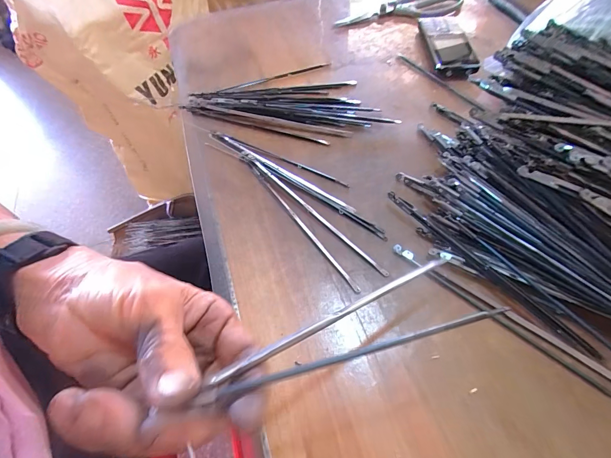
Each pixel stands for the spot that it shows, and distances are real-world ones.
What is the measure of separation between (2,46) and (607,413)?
2.482 m

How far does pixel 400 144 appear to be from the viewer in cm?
34.6

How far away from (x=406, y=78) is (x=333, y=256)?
10.60 inches

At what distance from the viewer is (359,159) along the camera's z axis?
1.104ft

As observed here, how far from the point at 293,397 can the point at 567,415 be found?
17.7 centimetres

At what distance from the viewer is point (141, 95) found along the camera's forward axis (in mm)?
700

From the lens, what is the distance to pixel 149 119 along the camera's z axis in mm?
730

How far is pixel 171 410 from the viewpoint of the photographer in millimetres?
129

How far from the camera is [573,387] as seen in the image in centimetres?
21.6

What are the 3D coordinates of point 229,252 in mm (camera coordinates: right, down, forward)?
(-68, 21, 287)

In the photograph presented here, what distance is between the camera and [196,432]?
132 mm

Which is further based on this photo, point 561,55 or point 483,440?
point 561,55

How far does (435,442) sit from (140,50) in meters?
0.805

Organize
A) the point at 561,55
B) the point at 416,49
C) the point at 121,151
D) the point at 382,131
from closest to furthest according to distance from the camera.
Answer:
1. the point at 561,55
2. the point at 382,131
3. the point at 416,49
4. the point at 121,151

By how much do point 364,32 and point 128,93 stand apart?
0.509 metres

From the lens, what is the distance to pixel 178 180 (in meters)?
0.908

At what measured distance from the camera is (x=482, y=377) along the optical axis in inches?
8.69

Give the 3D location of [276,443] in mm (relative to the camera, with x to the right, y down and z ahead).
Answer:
(-19, 139, 208)

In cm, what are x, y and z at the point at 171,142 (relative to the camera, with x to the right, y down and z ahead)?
(-32.3, -20.8, 77.4)

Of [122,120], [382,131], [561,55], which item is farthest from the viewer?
[122,120]

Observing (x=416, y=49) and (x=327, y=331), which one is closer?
(x=327, y=331)

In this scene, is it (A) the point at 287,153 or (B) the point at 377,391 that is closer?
(B) the point at 377,391

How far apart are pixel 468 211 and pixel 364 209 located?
8.8 cm
